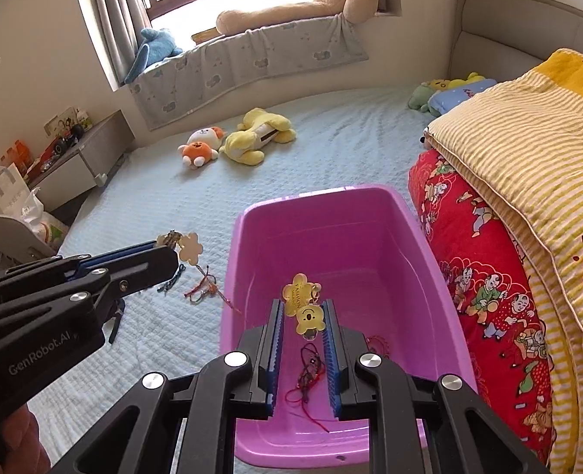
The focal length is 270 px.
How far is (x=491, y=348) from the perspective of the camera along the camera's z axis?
0.703ft

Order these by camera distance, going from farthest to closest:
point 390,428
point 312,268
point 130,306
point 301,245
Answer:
1. point 130,306
2. point 312,268
3. point 301,245
4. point 390,428

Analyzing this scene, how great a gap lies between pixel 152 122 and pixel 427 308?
4.772 ft

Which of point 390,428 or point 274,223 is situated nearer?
point 390,428

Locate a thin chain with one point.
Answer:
(213, 289)

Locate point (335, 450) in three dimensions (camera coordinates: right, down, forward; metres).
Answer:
(0.038, 0.193, 0.182)

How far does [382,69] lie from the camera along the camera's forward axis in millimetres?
1072

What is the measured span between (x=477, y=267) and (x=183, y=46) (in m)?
1.857

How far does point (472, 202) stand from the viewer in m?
0.317

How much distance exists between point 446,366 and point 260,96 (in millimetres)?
1284

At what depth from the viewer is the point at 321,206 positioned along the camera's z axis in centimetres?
41.7

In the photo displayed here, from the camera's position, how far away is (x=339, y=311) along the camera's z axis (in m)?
0.463

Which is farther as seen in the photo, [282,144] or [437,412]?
[282,144]

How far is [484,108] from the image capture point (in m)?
0.315

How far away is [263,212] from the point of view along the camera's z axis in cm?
41.6

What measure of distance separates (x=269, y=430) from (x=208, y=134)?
37.33 inches

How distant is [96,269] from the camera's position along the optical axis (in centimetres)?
9.5

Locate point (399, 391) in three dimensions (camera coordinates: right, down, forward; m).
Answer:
(0.030, 0.043, 0.061)
